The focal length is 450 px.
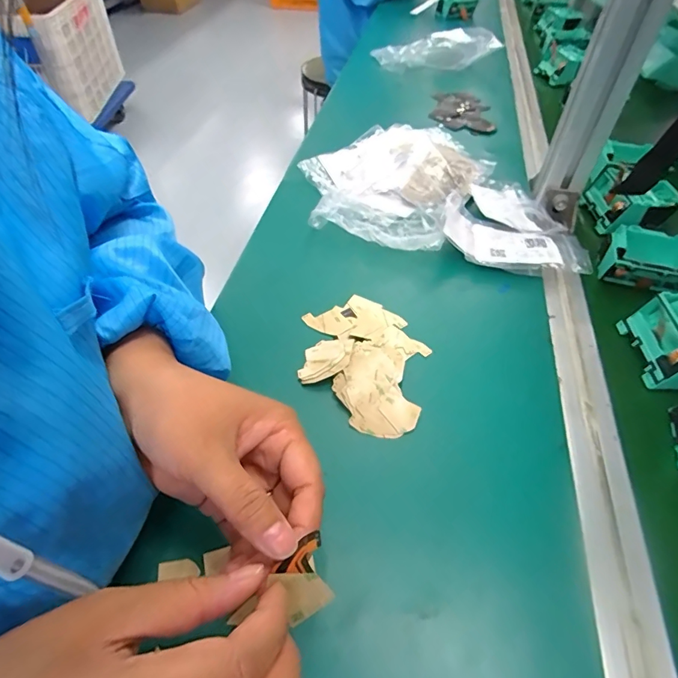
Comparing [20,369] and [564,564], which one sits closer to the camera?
[20,369]

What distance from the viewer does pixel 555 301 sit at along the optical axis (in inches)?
16.56

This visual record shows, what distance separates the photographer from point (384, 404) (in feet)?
1.090

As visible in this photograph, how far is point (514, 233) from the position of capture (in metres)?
0.463

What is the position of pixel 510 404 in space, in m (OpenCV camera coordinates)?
(0.130, 0.049, 0.341)

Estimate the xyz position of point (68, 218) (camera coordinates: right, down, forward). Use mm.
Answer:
(-136, -61, 226)

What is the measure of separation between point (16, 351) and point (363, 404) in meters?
0.216

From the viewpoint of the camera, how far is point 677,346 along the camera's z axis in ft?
1.172

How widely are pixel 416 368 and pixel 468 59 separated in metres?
0.713

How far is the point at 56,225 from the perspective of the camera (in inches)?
8.70

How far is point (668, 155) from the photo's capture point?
1.022 feet

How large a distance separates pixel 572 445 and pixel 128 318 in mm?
307

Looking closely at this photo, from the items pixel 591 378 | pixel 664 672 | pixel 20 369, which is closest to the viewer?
pixel 20 369

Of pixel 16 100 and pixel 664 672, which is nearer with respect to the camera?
pixel 16 100

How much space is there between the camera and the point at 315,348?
0.375 metres

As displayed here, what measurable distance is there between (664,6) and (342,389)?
1.315 ft

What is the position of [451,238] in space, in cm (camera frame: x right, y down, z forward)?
(11.0, -9.8, 44.0)

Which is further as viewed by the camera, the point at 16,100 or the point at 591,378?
the point at 591,378

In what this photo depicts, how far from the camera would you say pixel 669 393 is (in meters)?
0.351

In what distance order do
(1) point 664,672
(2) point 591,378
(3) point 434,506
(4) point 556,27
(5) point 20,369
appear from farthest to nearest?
(4) point 556,27
(2) point 591,378
(3) point 434,506
(1) point 664,672
(5) point 20,369

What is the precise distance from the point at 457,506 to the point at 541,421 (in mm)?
90

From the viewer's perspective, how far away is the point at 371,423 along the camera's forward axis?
327mm

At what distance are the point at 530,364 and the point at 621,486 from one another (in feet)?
0.348
